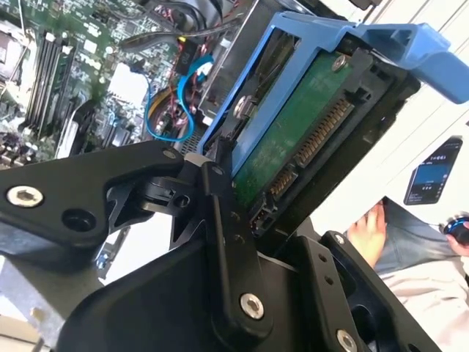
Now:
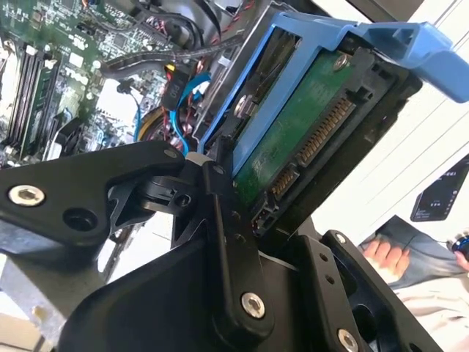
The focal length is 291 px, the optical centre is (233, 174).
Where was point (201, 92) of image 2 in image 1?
[205, 73]
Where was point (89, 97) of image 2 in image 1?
[101, 81]
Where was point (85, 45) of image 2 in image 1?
[98, 33]
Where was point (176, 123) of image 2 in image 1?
[183, 101]
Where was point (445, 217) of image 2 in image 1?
[436, 200]
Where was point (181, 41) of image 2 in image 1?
[186, 28]
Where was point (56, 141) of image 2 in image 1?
[74, 119]
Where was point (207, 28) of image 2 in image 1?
[210, 14]
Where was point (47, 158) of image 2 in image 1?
[63, 138]
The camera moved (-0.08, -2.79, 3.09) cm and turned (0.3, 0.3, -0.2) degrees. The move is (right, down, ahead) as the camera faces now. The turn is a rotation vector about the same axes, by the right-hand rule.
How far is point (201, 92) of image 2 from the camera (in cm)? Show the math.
Same point in image 1: (205, 73)
Lens distortion: small
With the camera's turn undone = (205, 73) rotated by (-0.3, -0.3, 0.2) degrees = (204, 75)
Disparity in y = 75 - 92 = -17 px
Pixels from centre = 75 - 174 = -99 px
Depth = (focal length * move down - pixels from centre * move ahead) / disparity = (291 * (-2.79) - (-99) * 3.09) / (-17) = (-811.89 - (-305.91)) / (-17) = -505.98 / (-17) = 29.8 cm
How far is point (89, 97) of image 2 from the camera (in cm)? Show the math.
Same point in image 1: (101, 81)
Lens distortion: small
With the camera's turn undone = (101, 81) rotated by (-0.3, -0.3, 0.2) degrees = (100, 82)
Disparity in y = 82 - 97 = -15 px
Pixels from centre = 82 - 174 = -92 px
Depth = (focal length * move down - pixels from centre * move ahead) / disparity = (291 * (-2.79) - (-92) * 3.09) / (-15) = (-811.89 - (-284.28)) / (-15) = -527.61 / (-15) = 35.2 cm
